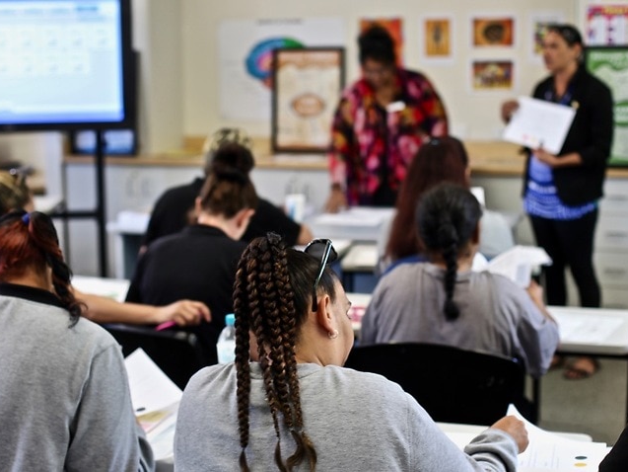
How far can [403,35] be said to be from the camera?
258 inches

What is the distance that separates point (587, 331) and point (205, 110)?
4.17 m

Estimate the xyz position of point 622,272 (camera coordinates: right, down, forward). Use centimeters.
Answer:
(171, 20, 588)

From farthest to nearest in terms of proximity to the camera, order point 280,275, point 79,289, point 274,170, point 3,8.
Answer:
point 274,170
point 3,8
point 79,289
point 280,275

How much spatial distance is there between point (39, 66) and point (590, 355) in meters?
3.04

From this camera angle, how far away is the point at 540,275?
15.0 feet

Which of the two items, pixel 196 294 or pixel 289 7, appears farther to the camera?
pixel 289 7

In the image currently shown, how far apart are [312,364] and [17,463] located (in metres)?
0.79

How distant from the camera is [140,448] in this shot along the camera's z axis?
2.23 m

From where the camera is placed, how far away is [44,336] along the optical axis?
2.08 meters

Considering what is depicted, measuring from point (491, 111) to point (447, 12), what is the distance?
0.67m

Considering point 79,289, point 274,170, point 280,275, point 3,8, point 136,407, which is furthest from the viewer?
point 274,170

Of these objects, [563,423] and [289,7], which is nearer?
[563,423]

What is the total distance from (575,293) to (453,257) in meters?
3.49

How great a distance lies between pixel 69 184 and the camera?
6.66m

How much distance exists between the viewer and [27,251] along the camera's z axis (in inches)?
84.7

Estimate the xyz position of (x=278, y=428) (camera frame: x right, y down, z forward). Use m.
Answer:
(-0.05, 0.27, 1.50)

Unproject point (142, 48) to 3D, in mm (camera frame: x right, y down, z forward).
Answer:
(-1073, -1168, 6571)

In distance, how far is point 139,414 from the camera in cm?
256

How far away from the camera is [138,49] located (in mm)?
6590

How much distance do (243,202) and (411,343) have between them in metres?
0.80

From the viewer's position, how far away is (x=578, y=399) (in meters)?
4.63

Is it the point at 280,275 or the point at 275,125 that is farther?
the point at 275,125
